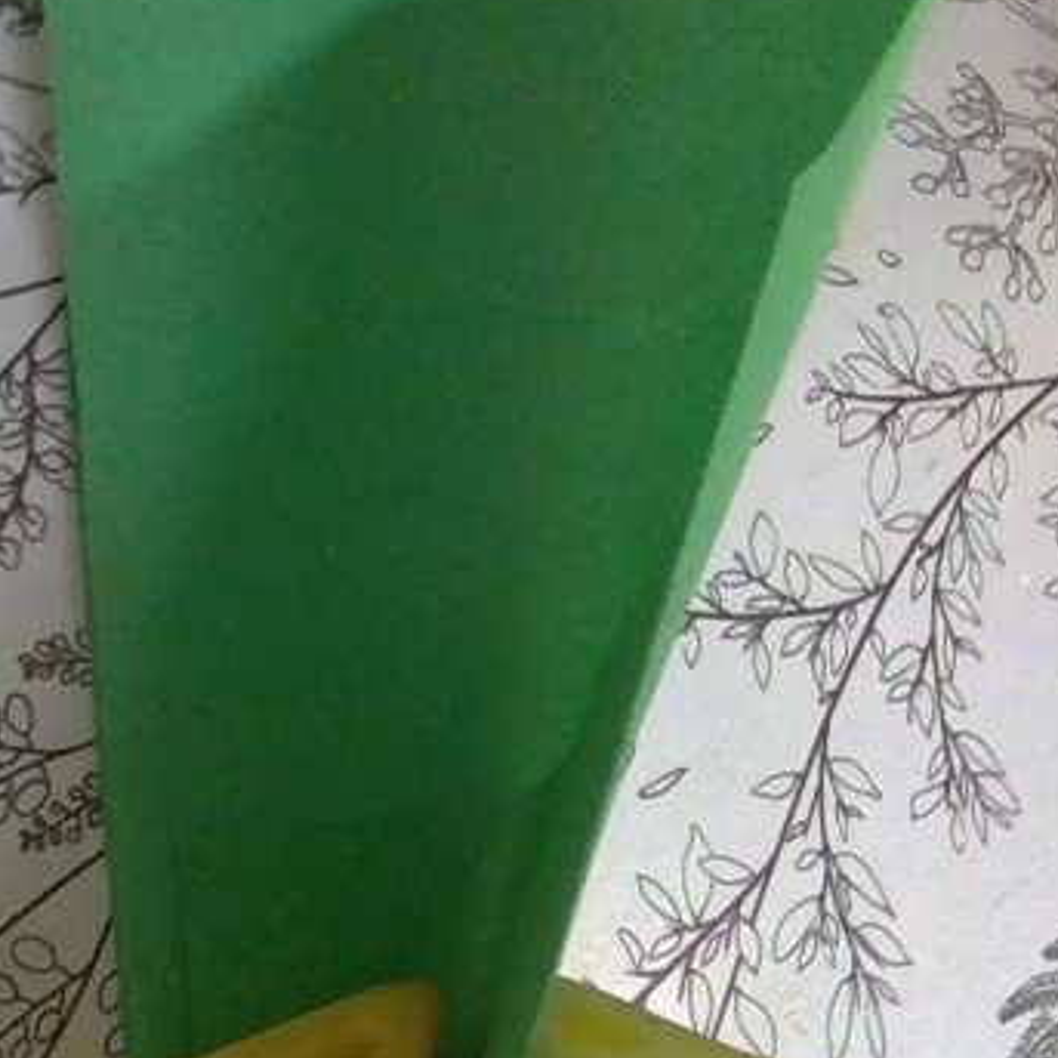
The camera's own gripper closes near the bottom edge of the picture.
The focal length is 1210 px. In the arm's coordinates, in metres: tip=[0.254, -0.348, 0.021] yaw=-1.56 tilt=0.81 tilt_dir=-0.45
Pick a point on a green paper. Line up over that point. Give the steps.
Green paper: pixel (442, 140)
Going straight down, the gripper lands at: (445, 1031)
Offset right in the image ≈ -0.005 m
Offset up in the image ≈ 0.073 m
Image right, in the arm's axes = (cos(yaw), sin(yaw)) = (cos(-1.56), sin(-1.56)) = (0.011, -1.000)
Image up, in the arm's axes = (-sin(yaw), cos(yaw)) = (1.000, 0.011)
Move = offset right × image right + offset up × image up = -0.005 × (0.011, -1.000) + 0.073 × (1.000, 0.011) = (0.073, 0.006) m
Goal = tip + move = (0.254, -0.348) + (0.073, 0.006) = (0.327, -0.342) m
Length of the move = √(0.073² + 0.006²) = 0.073 m
Lined up before moving (within 0.02 m)? 0.073 ≥ 0.02, so no
